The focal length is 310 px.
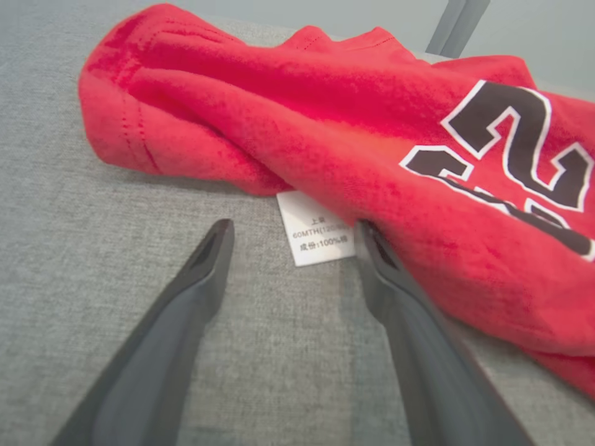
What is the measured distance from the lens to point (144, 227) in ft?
0.338

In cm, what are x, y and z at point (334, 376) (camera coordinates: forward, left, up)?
(8.6, -1.0, -4.3)

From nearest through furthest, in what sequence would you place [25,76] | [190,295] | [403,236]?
[190,295] → [403,236] → [25,76]

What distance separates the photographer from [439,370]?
6.3 centimetres

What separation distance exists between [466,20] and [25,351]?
68.5cm

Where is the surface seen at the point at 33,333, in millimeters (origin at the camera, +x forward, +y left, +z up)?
(79, 73, -31)

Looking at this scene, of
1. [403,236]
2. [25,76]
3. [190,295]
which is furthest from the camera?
[25,76]

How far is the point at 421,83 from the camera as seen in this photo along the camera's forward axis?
0.473 feet

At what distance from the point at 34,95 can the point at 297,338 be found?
6.55 inches

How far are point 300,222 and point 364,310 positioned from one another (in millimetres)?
38

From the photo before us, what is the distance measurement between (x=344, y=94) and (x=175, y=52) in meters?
0.080

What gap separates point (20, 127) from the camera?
0.122 m

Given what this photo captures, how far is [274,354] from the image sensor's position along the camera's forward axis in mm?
87

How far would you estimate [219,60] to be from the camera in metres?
0.133

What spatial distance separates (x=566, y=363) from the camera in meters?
0.095

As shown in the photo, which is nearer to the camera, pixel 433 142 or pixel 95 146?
pixel 95 146

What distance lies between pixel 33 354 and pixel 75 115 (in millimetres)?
106

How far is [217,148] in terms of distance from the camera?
113 mm

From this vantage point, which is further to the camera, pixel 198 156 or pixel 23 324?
pixel 198 156

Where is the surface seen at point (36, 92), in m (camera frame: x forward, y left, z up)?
(0.137, 0.129, 0.064)

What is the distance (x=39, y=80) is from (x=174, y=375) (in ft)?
0.556

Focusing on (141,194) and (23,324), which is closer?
(23,324)

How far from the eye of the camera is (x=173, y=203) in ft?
0.362
